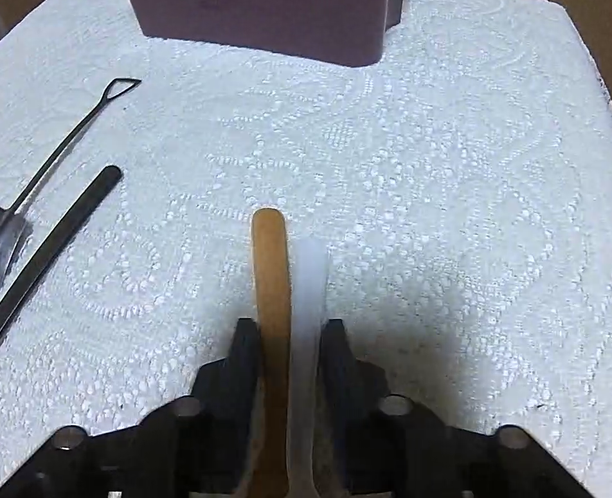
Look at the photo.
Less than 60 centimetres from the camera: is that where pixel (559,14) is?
Yes.
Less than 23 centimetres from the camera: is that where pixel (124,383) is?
Yes.
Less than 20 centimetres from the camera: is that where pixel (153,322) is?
Yes.
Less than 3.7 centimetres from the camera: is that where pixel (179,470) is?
No.
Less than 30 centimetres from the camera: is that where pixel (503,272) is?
Yes.
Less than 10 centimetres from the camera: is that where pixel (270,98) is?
No.
